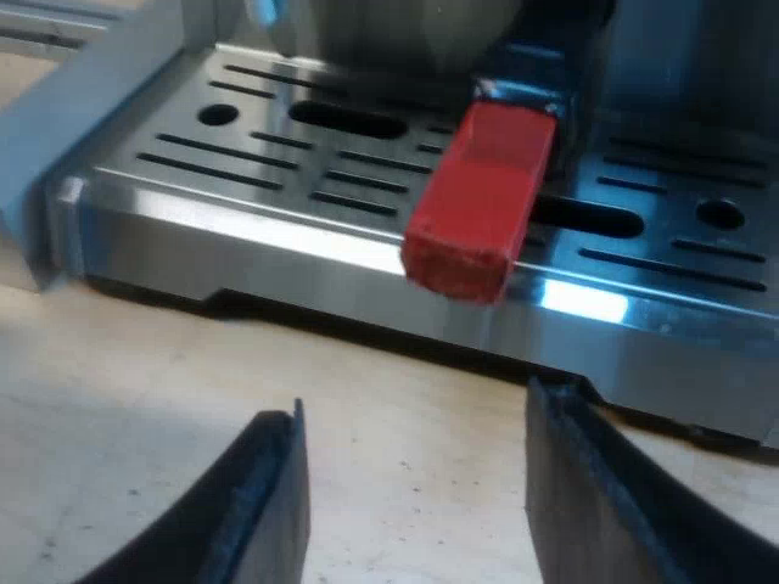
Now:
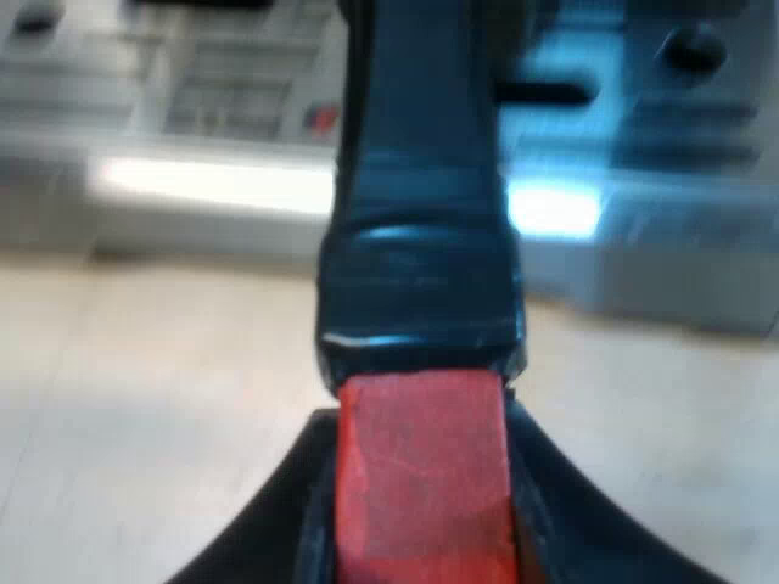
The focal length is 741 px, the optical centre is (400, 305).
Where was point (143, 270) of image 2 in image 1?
[247, 321]
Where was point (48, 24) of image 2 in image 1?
[224, 122]
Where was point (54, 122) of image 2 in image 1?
[220, 184]
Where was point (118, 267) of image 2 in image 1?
[227, 315]
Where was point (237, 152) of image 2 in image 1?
[362, 226]
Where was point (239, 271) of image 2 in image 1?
[327, 335]
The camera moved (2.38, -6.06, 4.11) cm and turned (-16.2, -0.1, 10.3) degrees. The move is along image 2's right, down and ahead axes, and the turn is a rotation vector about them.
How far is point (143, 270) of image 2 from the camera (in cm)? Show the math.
Match in image 1: (247, 321)
Lens distortion: small
With the camera's turn undone = (247, 321) rotated by (16.2, 0.1, -10.3) degrees = (230, 137)
Parallax in y = 137 - 270 = -133 px
Pixels from centre = 137 - 305 = -168 px
Depth = (focal length * move down - pixels from centre * move ahead) / parallax = (741 * (-6.06) - (-168) * 4.11) / (-133) = (-4490.46 - (-690.48)) / (-133) = -3799.98 / (-133) = 28.6 cm
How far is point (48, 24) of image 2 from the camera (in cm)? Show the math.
Match in image 1: (224, 122)
Lens distortion: small
With the camera's turn undone = (224, 122) rotated by (16.2, 0.1, -10.3) degrees = (152, -82)
Parallax in y = -82 - 24 = -106 px
Pixels from centre = -82 - 305 = -387 px
Depth = (focal length * move down - pixels from centre * move ahead) / parallax = (741 * (-6.06) - (-387) * 4.11) / (-106) = (-4490.46 - (-1590.57)) / (-106) = -2899.89 / (-106) = 27.4 cm
